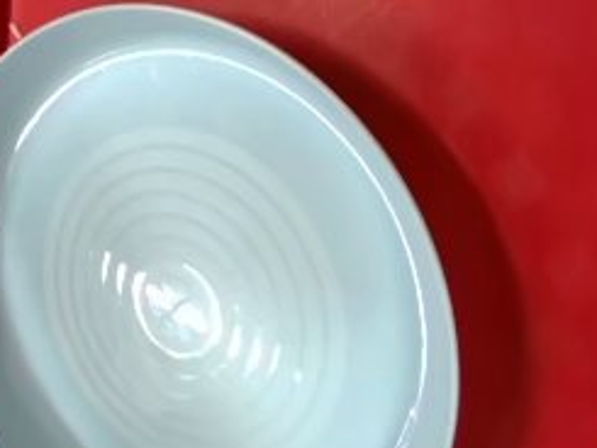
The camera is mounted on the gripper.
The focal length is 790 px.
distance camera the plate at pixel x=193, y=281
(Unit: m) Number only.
0.244
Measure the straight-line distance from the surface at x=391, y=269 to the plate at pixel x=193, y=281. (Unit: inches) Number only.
2.6
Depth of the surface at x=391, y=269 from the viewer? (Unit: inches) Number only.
8.3
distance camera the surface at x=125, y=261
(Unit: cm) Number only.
25.4
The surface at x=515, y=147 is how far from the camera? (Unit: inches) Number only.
7.6
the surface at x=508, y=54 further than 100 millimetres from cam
yes
